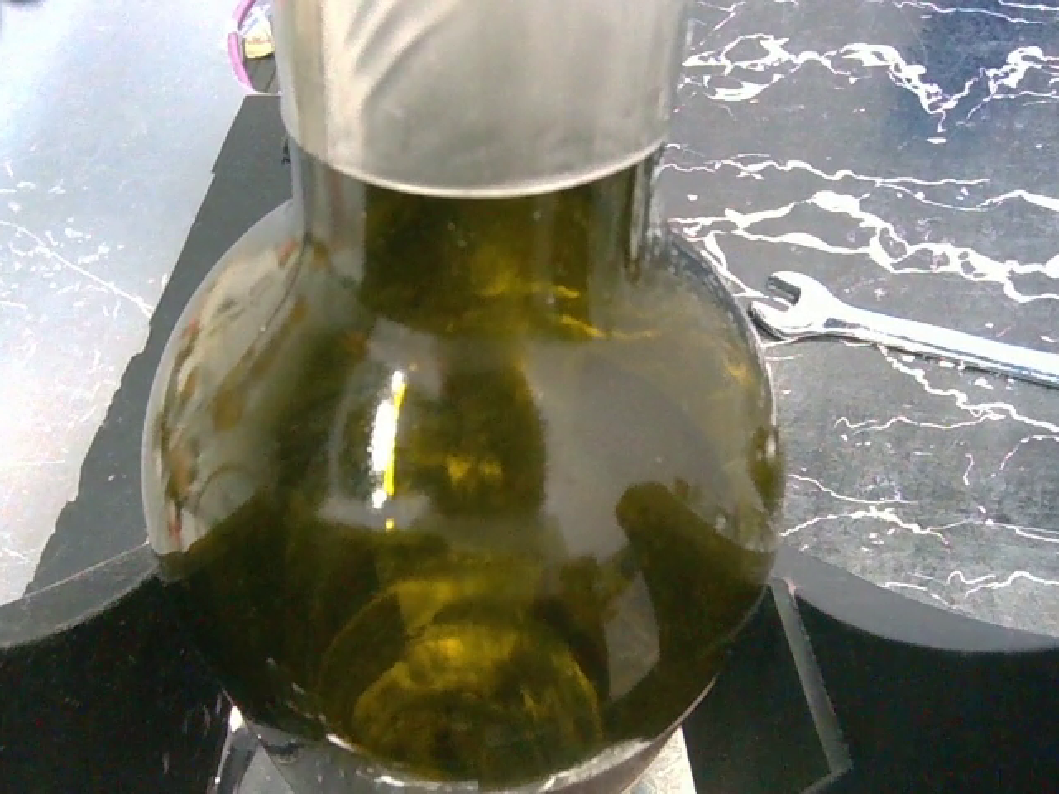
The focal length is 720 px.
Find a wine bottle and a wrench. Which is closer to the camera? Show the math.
Wine bottle: at (465, 480), depth ≈ 6.6 cm
Wrench: at (816, 315), depth ≈ 32.1 cm
Depths: 6.6 < 32.1
Closer: wine bottle
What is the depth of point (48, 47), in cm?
50.9
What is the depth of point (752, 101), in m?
0.384
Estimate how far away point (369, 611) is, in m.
0.069
